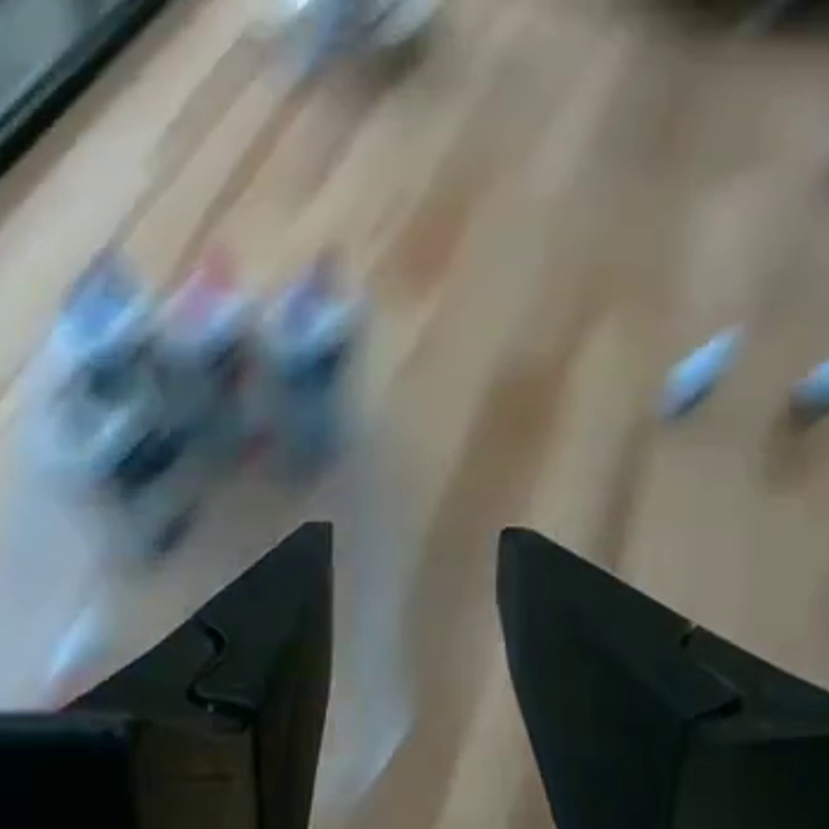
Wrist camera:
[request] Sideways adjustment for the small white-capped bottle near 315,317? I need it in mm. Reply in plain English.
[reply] The side-to-side move that centers the gripper on the small white-capped bottle near 315,317 is 28 millimetres to the left.
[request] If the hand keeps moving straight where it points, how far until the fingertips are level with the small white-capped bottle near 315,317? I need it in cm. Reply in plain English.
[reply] Only counting the approach direction, the small white-capped bottle near 315,317 is forward of the fingertip plane by 20.1 centimetres.
